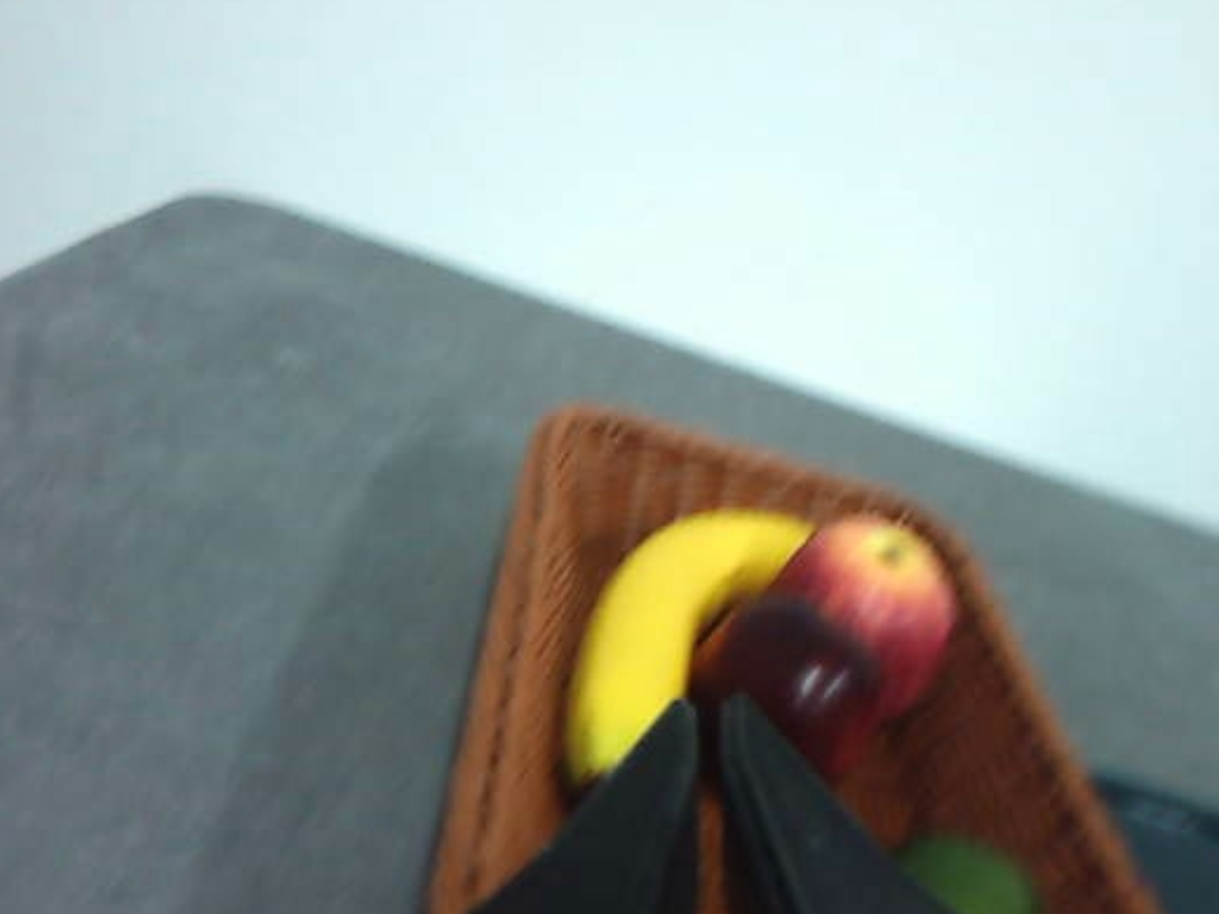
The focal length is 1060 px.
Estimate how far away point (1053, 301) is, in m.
0.761
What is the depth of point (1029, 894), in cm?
30.7
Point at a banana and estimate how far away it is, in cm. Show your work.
Position in the image: (658, 626)
Edges: (606, 585), (691, 652)
Apparent span = √((691 - 606)² + (652 - 585)²) = 108 px
Real span ≈ 4.0 cm
Distance = focal length × real span / apparent span = 1060 × 4.0 / 108 = 39.3 cm
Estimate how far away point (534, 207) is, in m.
0.730
